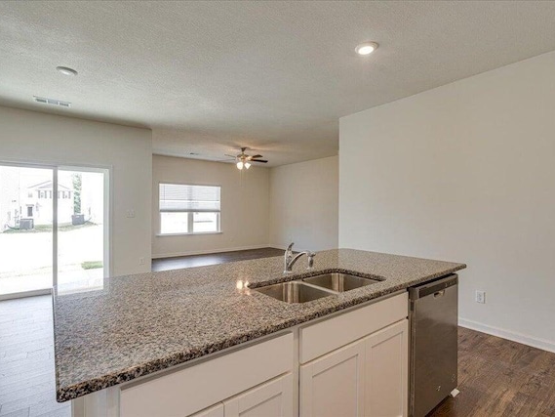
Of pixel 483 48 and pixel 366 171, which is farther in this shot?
pixel 366 171

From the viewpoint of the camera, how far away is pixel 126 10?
2.10m

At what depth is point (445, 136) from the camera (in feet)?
11.4

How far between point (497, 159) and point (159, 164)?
7009 millimetres

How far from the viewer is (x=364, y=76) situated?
10.6 ft

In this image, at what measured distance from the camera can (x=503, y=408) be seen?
6.50 feet

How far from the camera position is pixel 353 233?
446cm

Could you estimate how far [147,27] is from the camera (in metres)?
2.31

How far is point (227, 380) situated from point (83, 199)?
4898mm

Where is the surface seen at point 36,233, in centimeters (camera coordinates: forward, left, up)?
(442, 368, -39)

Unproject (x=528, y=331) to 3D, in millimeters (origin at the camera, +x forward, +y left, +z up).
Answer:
(2886, -2379, -1169)

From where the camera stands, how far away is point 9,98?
371 centimetres

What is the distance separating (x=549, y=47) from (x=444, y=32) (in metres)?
1.09

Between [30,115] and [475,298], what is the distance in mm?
6253

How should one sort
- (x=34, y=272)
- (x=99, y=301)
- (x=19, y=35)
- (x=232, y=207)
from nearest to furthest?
(x=99, y=301) → (x=19, y=35) → (x=34, y=272) → (x=232, y=207)

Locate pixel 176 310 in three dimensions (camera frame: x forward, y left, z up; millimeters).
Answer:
(1234, 428, -427)

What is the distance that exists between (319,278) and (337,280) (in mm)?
160

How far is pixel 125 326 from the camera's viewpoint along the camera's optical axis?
1.07 metres

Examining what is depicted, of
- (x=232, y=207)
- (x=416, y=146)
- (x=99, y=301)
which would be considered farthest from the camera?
(x=232, y=207)

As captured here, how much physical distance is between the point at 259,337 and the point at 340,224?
3.74 meters

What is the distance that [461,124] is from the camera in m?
3.33

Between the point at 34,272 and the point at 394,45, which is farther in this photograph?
the point at 34,272

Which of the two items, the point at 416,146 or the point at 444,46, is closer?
the point at 444,46
